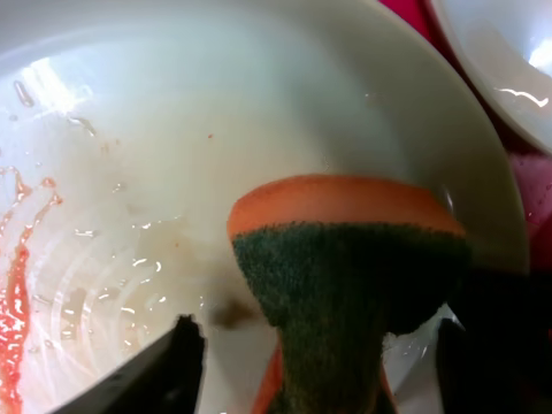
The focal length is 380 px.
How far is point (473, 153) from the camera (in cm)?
9.8
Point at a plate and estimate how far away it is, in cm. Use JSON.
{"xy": [140, 105], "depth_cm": 8.7}
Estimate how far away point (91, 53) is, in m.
0.081
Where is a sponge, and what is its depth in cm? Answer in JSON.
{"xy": [350, 246], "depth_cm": 7.3}
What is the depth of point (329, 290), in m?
0.073
